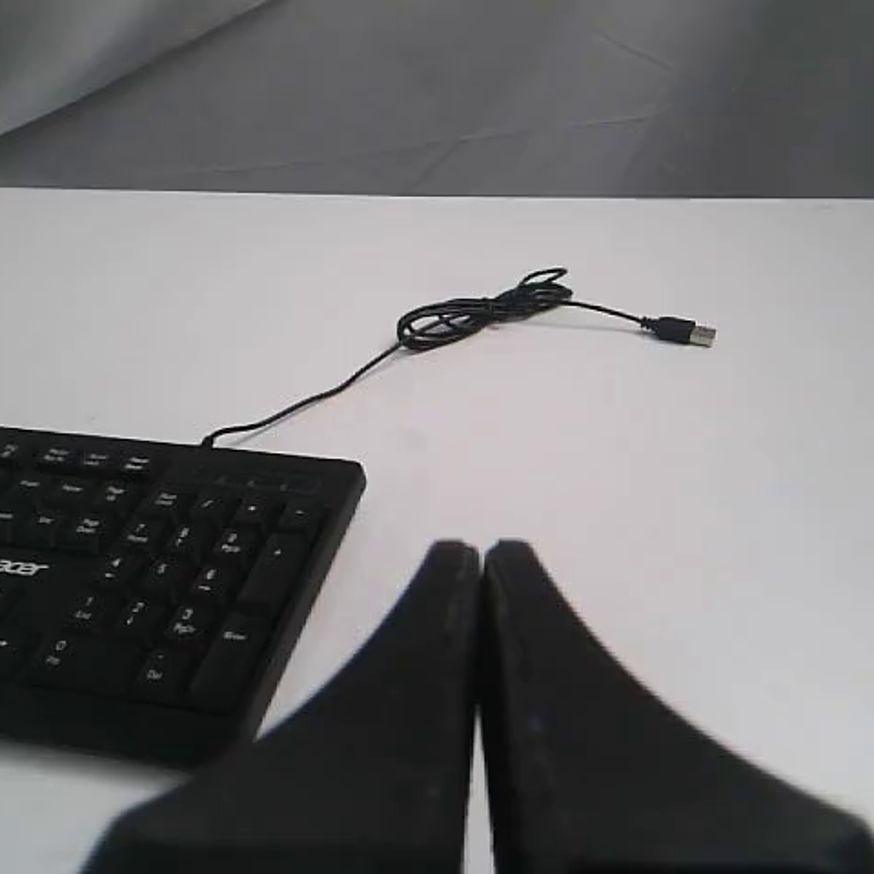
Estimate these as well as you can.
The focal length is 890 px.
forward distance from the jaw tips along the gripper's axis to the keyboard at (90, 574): 19 cm
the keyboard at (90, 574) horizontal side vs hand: left
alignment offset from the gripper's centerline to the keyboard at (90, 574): 14 cm to the left, then 10 cm down
